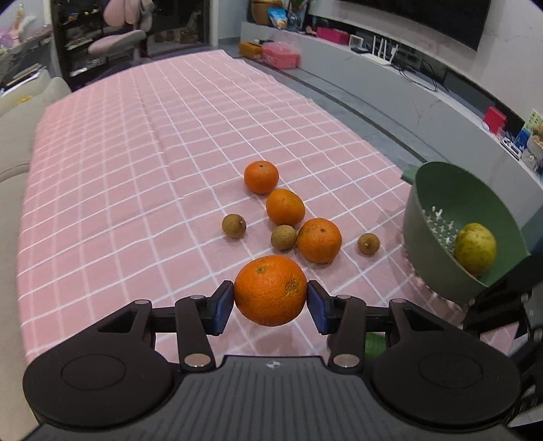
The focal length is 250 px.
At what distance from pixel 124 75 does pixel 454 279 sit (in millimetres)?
947

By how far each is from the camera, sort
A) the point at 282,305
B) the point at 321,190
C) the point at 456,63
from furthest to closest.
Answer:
the point at 456,63 → the point at 321,190 → the point at 282,305

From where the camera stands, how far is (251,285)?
13.2cm

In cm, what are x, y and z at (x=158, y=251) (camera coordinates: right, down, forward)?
(-12.4, 2.7, 25.5)

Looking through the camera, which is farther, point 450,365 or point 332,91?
point 332,91

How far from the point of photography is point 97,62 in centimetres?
151.6

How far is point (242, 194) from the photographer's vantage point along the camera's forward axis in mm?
316

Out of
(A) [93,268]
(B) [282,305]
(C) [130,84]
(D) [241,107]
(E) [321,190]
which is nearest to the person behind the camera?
(B) [282,305]

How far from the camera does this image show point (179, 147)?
1.205ft

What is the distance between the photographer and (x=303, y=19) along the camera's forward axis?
1671 mm

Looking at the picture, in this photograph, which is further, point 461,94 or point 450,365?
point 461,94

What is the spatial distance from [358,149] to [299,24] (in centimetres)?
207.1

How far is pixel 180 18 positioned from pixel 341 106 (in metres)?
3.143

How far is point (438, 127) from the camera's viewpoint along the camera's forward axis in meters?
1.150

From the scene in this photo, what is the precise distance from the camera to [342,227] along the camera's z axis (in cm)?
29.9

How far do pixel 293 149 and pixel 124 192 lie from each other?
0.857 ft

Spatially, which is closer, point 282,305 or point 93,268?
point 282,305

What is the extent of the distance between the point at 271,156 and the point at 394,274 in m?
0.238

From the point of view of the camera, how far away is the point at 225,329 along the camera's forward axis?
0.213 m

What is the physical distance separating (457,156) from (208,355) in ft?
5.161

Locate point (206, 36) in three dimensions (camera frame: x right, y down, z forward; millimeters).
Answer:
(-764, -2181, 2227)

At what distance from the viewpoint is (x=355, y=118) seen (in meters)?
1.319

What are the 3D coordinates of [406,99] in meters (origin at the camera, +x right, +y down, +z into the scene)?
(0.806, -0.769, 1.239)
